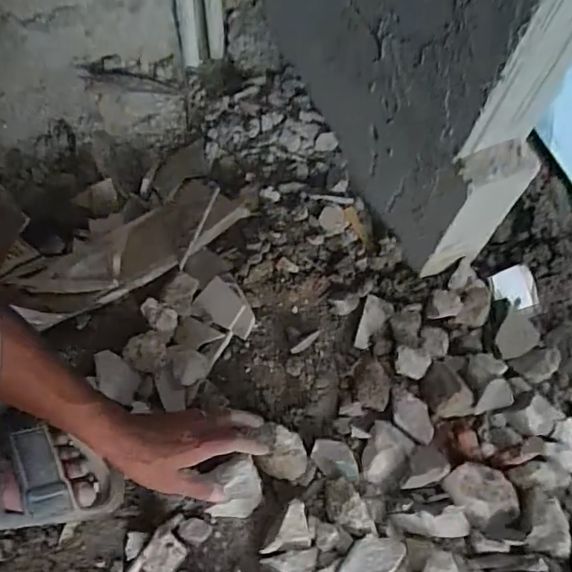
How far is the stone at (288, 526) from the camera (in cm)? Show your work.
Endpoints: (299, 499), (263, 555)
Actual size ≈ 6.5 cm
Size in pixels = √((299 − 263)² + (555 − 499)²) = 67 px
Focal length ≈ 520 px
Depth = focal length × actual size / size in pixels = 520 × 6.5 / 67 = 50.4 cm
